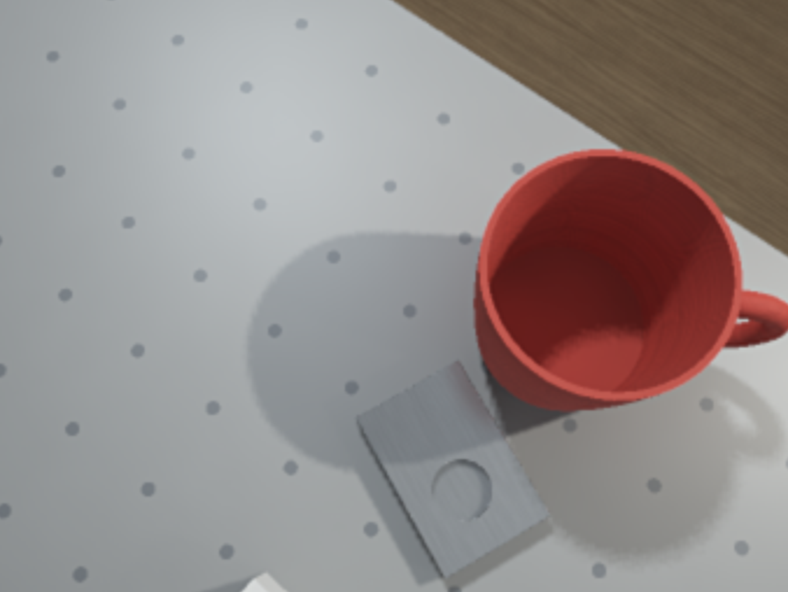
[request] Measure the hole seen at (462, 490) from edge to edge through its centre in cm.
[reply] 2.4
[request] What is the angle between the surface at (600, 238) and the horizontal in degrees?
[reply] 83
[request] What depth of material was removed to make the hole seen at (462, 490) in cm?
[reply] 0.4
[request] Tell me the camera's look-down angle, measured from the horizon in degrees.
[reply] 74
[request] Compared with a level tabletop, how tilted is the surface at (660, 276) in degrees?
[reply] 84
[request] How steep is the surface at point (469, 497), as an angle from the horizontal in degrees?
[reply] 0
